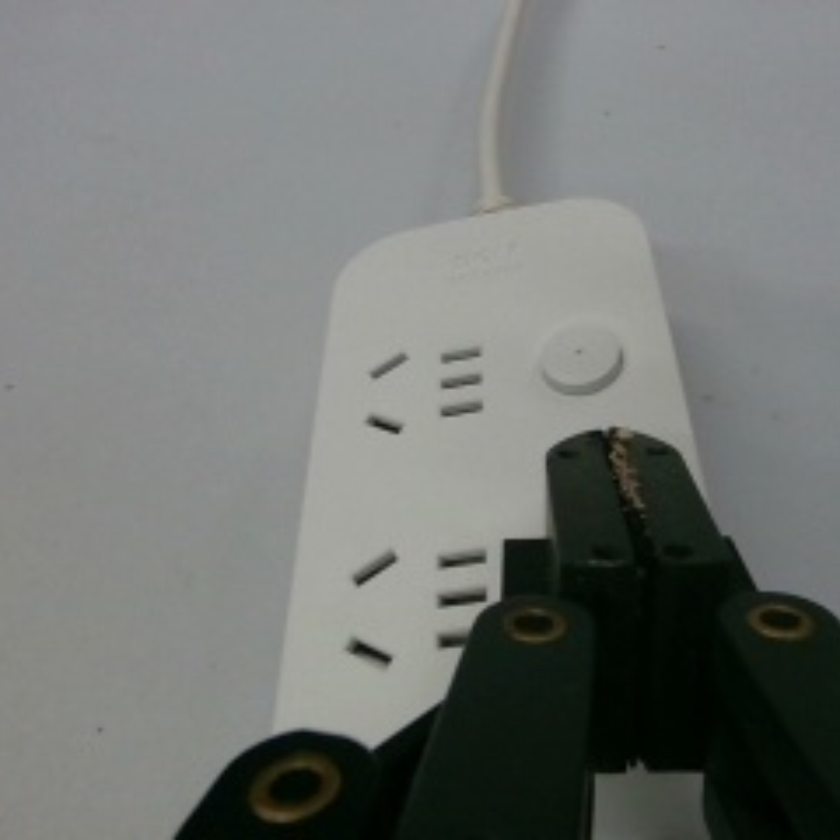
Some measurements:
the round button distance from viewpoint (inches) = 5.3
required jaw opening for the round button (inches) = 0.6
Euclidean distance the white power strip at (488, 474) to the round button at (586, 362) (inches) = 1.0
